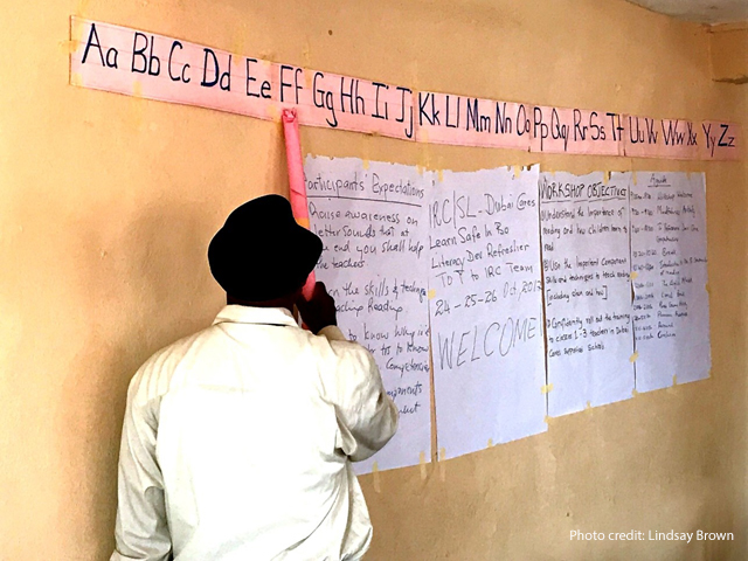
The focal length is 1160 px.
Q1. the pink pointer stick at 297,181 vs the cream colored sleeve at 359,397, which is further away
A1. The pink pointer stick

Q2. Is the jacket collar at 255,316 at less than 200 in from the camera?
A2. Yes

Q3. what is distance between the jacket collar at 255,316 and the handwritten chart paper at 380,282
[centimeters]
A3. 76.5 cm

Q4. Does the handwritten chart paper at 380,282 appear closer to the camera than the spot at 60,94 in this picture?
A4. No

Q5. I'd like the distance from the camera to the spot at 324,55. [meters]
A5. 2.923 m

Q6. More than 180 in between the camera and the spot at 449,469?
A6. No

